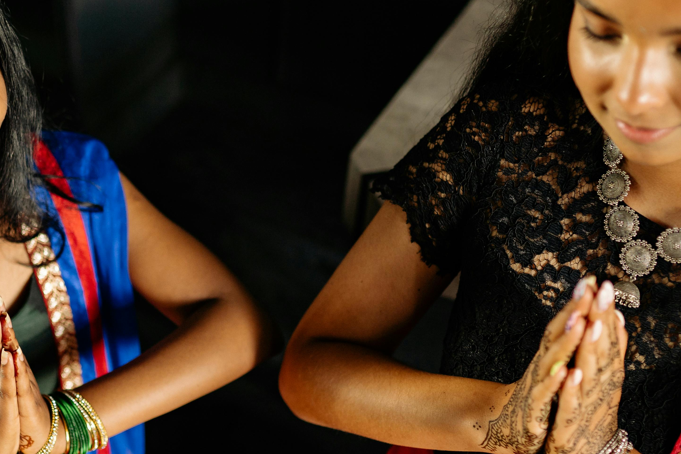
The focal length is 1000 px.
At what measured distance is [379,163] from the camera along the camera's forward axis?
241 centimetres

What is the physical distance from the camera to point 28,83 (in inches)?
56.3

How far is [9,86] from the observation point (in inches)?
54.9

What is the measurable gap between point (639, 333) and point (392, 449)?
56cm

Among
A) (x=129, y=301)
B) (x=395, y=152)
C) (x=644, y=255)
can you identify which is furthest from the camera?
(x=395, y=152)

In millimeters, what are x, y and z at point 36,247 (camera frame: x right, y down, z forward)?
(-466, 30, 1488)

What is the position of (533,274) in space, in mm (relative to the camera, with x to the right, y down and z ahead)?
(247, 63, 1324)

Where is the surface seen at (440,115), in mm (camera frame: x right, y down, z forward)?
(237, -269, 2493)

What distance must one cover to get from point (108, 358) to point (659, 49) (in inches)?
37.9

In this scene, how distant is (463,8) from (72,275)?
1.92m

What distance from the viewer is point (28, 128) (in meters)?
1.45

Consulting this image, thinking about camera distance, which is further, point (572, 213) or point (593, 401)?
point (572, 213)

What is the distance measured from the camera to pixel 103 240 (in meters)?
1.55

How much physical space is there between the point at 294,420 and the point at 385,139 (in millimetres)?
746

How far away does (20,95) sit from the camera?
4.65ft

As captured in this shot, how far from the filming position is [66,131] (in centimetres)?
168

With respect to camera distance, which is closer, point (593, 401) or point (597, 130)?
point (593, 401)

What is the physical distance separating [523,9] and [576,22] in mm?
262

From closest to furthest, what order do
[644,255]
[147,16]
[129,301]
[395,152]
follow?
[644,255]
[129,301]
[395,152]
[147,16]

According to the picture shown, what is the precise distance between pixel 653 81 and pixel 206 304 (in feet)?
2.60

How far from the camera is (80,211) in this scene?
153 centimetres

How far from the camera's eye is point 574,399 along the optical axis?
3.31ft
